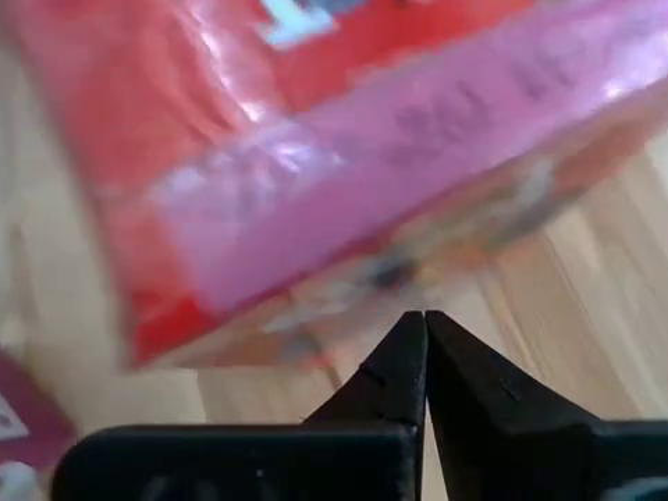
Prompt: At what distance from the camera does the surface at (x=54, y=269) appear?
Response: About 174 millimeters.

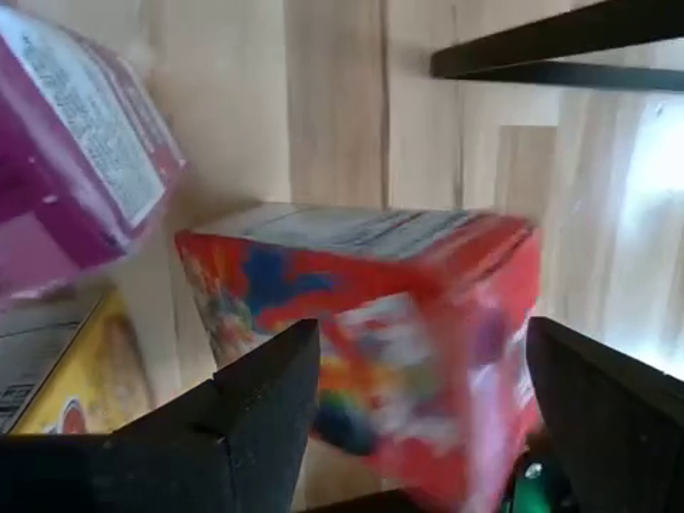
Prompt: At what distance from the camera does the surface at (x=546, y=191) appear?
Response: About 231 millimeters.

